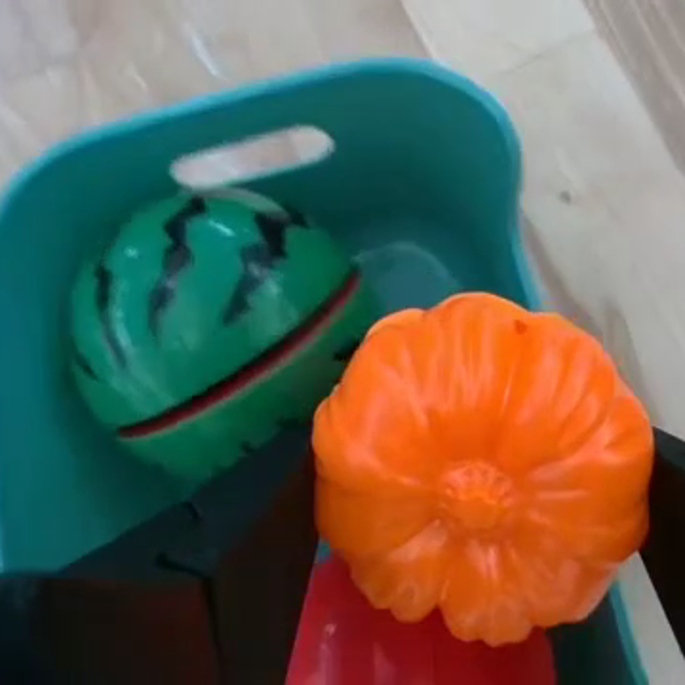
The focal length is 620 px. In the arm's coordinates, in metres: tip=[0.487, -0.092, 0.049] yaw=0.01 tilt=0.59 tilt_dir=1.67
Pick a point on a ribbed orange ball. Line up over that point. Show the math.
Ribbed orange ball: at (478, 465)
Spot straight below the gripper: (482, 455)
Error right in the image ~ -0.001 m
Error up in the image ~ -0.003 m
Image right, in the arm's axes = (cos(yaw), sin(yaw)) = (cos(0.01), sin(0.01)) = (1.000, 0.010)
Image up, in the arm's axes = (-sin(yaw), cos(yaw)) = (-0.010, 1.000)
Move = error right * image right + error up * image up = -0.001 * (1.000, 0.010) + (-0.003) * (-0.010, 1.000) = (-0.001, -0.003) m
New position = tip + move = (0.487, -0.092) + (-0.001, -0.003) = (0.486, -0.095) m
Length of the move = sqrt((-0.001)**2 + (-0.003)**2) = 0.003 m
Lined up already (within 0.02 m)? 0.003 < 0.02, so yes
